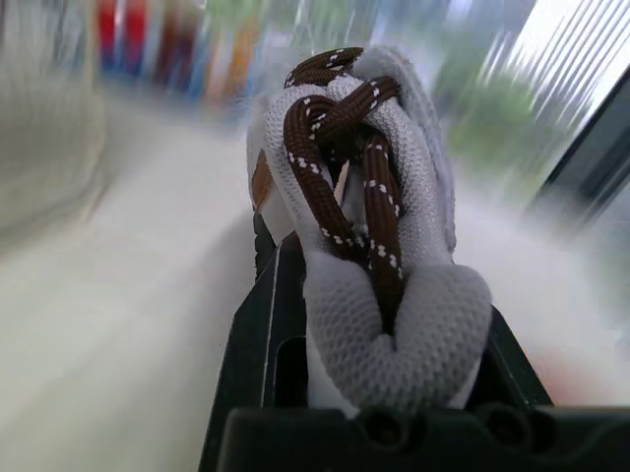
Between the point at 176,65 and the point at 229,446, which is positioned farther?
the point at 176,65

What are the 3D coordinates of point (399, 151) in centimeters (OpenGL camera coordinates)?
(1.5, 1.5, -6.9)

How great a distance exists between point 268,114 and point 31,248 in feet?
0.56

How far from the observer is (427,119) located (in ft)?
0.24

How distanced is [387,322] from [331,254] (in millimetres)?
14

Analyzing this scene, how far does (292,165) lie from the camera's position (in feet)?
0.22

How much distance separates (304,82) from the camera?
0.09 metres

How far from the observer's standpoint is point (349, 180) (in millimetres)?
73

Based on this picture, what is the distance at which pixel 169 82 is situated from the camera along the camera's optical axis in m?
0.36

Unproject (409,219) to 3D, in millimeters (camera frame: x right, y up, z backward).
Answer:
(16, 3, -67)

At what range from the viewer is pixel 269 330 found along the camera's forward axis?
0.06 m

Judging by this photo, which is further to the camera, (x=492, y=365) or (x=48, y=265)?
(x=48, y=265)

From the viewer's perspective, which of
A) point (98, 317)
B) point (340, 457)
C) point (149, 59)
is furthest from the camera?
point (149, 59)

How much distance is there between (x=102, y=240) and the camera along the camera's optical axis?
0.20 meters

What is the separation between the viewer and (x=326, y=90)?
0.08m

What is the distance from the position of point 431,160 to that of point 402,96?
15 mm

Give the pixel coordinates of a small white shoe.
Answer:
[355,147]

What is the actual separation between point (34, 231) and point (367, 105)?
0.631ft
